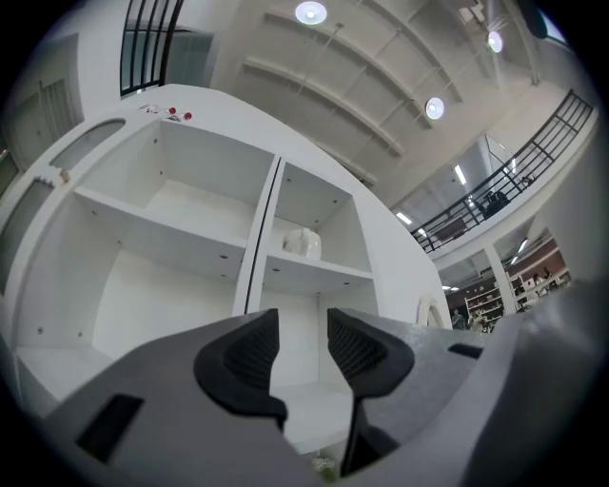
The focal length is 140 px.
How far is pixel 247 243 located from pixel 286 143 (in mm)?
1192

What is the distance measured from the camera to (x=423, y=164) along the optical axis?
3798mm

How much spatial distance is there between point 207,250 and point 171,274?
0.233 metres

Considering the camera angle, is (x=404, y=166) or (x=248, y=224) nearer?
(x=248, y=224)

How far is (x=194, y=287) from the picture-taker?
1.092ft

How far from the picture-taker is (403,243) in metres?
1.258

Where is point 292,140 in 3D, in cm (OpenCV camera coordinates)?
(-11.2, -93.4, 116.6)

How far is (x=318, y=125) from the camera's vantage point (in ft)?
13.239

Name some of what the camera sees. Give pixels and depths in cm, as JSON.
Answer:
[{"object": "cup", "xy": [303, 242], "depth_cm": 30.9}]

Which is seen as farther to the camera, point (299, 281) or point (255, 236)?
point (299, 281)

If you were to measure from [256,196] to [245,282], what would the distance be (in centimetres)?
41.2

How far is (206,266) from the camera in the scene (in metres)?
0.292

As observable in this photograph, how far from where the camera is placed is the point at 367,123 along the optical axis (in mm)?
3824

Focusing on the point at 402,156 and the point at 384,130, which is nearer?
the point at 384,130

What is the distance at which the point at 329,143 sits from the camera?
4.569 metres

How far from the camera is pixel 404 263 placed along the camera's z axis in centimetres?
104.2

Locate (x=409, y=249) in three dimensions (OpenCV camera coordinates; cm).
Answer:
(106.3, 8.5, 127.1)

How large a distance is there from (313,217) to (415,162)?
601.7cm
